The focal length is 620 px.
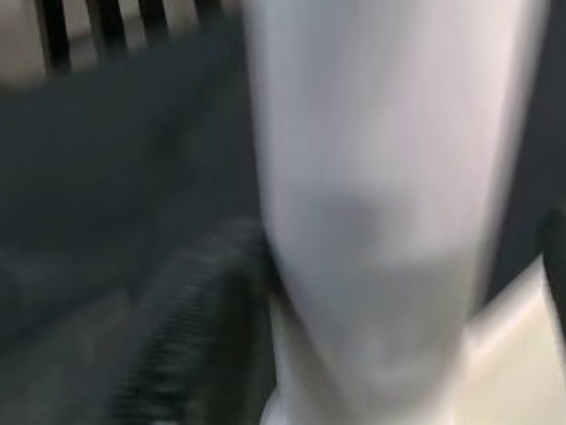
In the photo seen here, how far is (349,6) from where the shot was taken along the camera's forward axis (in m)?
0.06

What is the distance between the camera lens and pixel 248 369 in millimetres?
85

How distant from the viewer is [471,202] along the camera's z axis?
74mm

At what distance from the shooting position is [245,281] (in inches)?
3.34

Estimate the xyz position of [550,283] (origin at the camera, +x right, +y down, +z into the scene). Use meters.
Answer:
(0.038, 0.010, 0.085)

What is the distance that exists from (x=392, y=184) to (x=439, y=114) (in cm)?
1.0

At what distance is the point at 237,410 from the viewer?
81 millimetres

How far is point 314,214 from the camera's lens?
3.09 inches

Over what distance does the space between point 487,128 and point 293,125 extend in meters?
0.02

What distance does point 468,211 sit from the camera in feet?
0.24

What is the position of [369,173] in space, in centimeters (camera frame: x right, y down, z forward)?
(1.0, -0.4, 7.1)

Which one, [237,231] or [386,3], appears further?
[237,231]

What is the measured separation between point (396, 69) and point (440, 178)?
0.58 inches

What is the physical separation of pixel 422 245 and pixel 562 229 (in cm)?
2.2

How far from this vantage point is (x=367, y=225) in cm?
7.6

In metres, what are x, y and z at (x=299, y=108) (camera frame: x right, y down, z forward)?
(0.002, -0.012, 0.071)

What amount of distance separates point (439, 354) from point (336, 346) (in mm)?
16

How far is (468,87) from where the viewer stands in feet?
0.21
